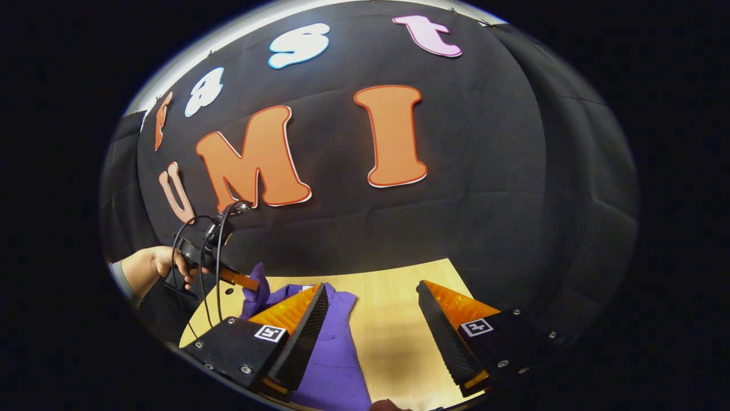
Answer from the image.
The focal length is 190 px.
> Give me the range from the camera to the table at column 393, row 319. No need to be exact.
438 millimetres
> the camera and point column 483, row 264 less than 1100 millimetres apart? Yes or no?
yes
> From this vantage point, how far off is point column 295, row 147? No need to be exact.
416 millimetres
> How far does point column 354, row 160 lie from the point of view of this shot? No need to be exact.
448 millimetres
> Find the depth of point column 434, row 148. No need to be exact.
444 millimetres
> Is point column 420, row 335 nearer to the point the photo was taken from than point column 273, row 271? Yes or no?
yes
